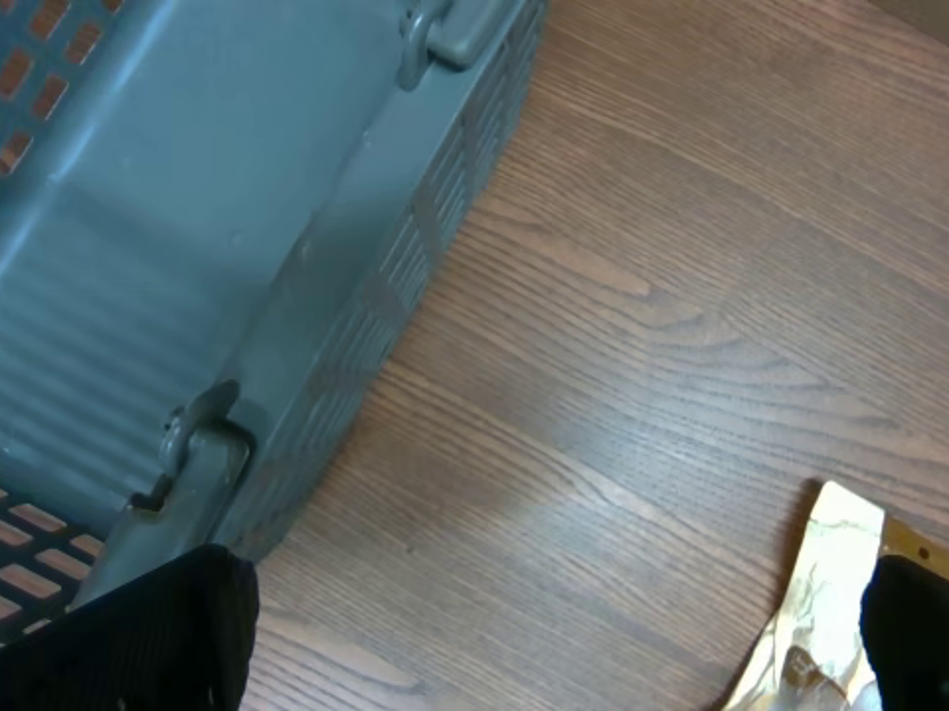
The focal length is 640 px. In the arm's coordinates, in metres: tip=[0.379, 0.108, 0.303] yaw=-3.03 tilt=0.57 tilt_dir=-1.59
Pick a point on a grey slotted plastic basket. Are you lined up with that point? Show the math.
Grey slotted plastic basket: pixel (198, 190)
Where the gripper would land: (512, 463)
Offset right in the image: about -0.199 m
Offset up in the image: about 0.168 m
Image right, in the arm's axes = (cos(yaw), sin(yaw)) = (cos(-3.03), sin(-3.03)) = (-0.994, -0.111)
Image up, in the arm's axes = (-sin(yaw), cos(yaw)) = (0.111, -0.994)
Move = offset right * image right + offset up * image up = -0.199 * (-0.994, -0.111) + 0.168 * (0.111, -0.994) = (0.216, -0.145) m
New position = tip + move = (0.379, 0.108) + (0.216, -0.145) = (0.595, -0.037) m
Length of the move = sqrt(0.216^2 + (-0.145)^2) = 0.260 m
Lined up (within 0.02 m)? 0.260 >= 0.02, so no
